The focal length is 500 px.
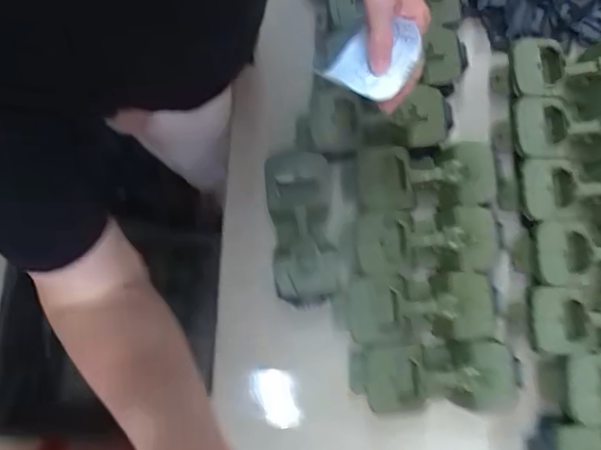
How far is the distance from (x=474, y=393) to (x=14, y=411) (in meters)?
0.91

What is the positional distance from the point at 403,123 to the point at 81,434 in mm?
940

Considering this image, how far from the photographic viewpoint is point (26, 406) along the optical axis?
1030 millimetres

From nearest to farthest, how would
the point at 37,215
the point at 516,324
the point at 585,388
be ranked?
the point at 37,215 → the point at 585,388 → the point at 516,324

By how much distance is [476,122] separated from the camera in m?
0.69

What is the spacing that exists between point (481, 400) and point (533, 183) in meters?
0.27

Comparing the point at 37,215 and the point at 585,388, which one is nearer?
the point at 37,215

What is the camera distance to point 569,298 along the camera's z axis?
0.59 metres

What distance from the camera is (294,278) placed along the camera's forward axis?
571mm

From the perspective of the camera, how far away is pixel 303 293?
1.913 feet

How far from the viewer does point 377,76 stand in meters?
0.43

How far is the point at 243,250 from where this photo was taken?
658 mm

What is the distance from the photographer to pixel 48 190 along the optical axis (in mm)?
379

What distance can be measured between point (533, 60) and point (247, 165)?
15.31 inches

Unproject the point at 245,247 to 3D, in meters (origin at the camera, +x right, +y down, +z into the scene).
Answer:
(-0.073, 0.029, 0.659)

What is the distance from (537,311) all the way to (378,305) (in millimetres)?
184

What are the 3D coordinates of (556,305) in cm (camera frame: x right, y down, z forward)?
(29.7, 9.3, 57.7)

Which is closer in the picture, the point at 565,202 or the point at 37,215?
the point at 37,215

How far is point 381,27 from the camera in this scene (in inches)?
16.09

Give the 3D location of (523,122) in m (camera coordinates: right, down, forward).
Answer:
(0.276, -0.127, 0.614)

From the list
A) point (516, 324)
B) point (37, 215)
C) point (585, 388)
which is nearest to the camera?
point (37, 215)

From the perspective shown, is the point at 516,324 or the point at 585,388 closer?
the point at 585,388

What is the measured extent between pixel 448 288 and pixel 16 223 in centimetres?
44.5
